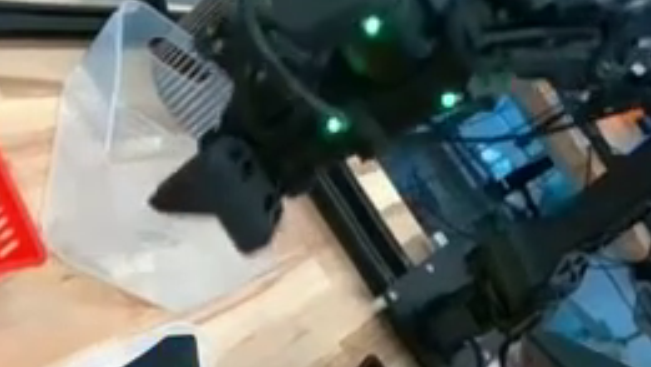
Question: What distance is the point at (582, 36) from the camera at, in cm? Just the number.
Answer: 40.4

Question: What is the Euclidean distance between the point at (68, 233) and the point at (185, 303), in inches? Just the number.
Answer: 4.0

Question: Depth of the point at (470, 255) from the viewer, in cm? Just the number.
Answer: 78.3

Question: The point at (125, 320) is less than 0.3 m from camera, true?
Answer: No.

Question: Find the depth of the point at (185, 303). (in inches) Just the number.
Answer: 22.6

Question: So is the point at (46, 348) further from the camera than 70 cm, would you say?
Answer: No.

